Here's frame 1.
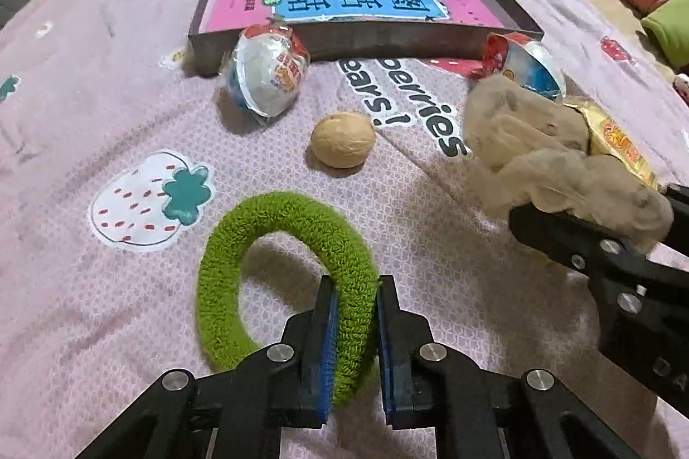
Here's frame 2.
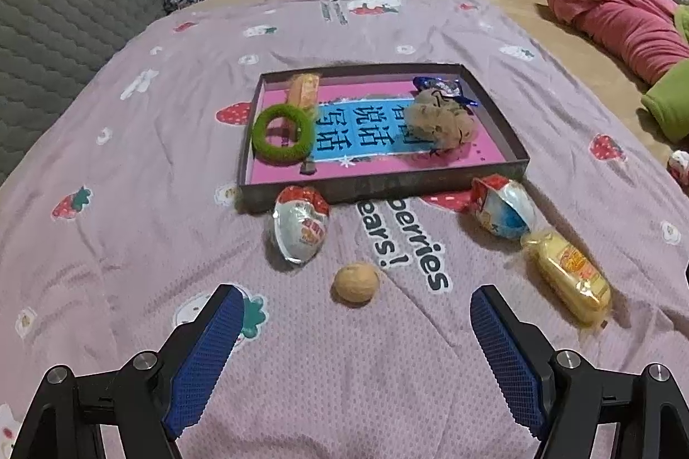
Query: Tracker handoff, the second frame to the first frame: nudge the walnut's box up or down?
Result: Up.
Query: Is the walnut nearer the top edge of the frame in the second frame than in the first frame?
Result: No.
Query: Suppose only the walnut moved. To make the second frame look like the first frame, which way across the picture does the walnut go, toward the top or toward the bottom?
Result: Toward the top.
